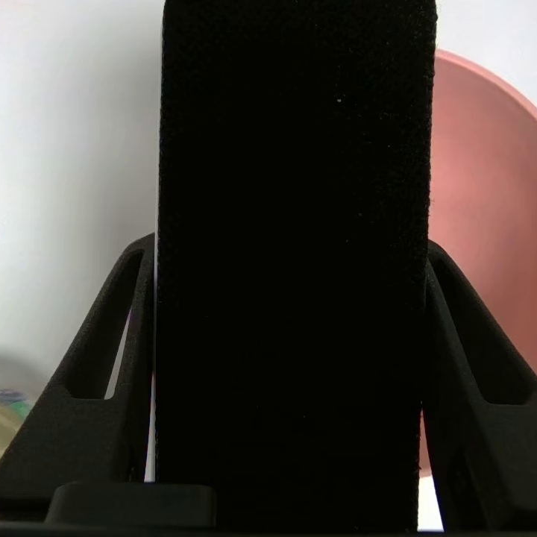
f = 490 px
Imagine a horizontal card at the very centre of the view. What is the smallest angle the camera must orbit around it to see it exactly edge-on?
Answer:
About 83 deg.
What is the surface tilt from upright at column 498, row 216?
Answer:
About 30 deg.
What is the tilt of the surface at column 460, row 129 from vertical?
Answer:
About 25 deg.
